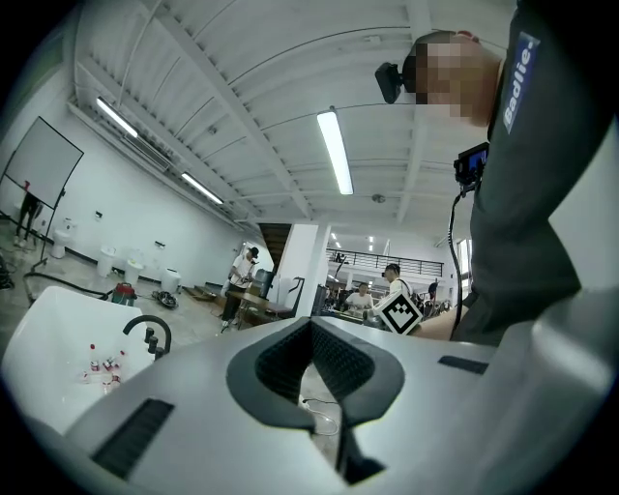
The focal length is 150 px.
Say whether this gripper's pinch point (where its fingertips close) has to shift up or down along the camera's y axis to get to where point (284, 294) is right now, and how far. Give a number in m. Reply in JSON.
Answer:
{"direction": "down", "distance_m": 1.175}

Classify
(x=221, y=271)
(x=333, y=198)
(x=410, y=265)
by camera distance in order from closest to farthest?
(x=333, y=198) → (x=221, y=271) → (x=410, y=265)

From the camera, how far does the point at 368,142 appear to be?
1548mm

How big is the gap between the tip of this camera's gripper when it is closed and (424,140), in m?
1.913

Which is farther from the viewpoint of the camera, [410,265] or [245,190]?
[410,265]

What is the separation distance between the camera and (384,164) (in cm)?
178.8

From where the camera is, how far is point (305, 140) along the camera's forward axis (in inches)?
69.35

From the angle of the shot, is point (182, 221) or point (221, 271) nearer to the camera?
point (182, 221)

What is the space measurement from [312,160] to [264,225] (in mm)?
3017

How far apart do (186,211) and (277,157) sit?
3511 millimetres

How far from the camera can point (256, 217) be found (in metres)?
4.195

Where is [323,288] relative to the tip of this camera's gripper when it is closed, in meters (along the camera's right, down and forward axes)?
(0.385, 1.178, 4.054)

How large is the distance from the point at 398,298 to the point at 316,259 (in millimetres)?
2881

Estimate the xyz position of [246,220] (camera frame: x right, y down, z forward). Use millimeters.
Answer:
(-2024, -817, 4372)

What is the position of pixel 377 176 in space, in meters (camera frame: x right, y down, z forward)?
(1.055, -1.099, 2.036)

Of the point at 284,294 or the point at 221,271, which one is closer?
the point at 284,294

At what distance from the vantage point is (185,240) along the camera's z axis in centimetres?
362.2

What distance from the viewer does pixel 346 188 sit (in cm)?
200.1

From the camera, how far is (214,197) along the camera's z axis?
3.127 meters

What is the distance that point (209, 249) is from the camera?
4392 millimetres

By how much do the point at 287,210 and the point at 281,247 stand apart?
5.142ft

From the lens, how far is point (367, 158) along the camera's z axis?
177.9cm

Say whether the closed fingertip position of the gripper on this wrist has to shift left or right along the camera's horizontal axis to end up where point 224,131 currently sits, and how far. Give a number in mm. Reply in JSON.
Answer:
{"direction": "left", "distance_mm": 1337}

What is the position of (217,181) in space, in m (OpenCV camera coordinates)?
(-2.176, -1.535, 2.920)

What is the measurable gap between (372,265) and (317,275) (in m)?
4.055

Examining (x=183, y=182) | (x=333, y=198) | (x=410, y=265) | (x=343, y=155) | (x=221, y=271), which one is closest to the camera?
(x=343, y=155)

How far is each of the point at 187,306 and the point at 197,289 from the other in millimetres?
1586
